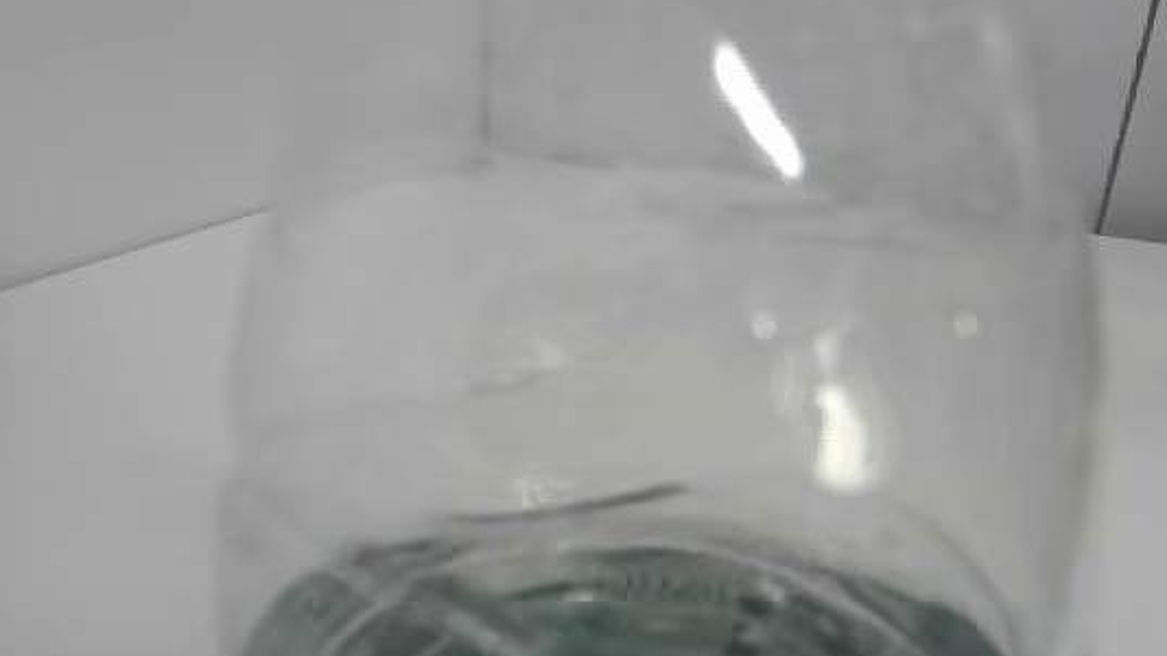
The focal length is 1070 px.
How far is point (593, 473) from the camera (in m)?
0.324
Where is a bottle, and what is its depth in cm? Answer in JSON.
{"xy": [658, 495], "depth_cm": 31.6}
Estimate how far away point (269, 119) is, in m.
0.551
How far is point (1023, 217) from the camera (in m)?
0.619
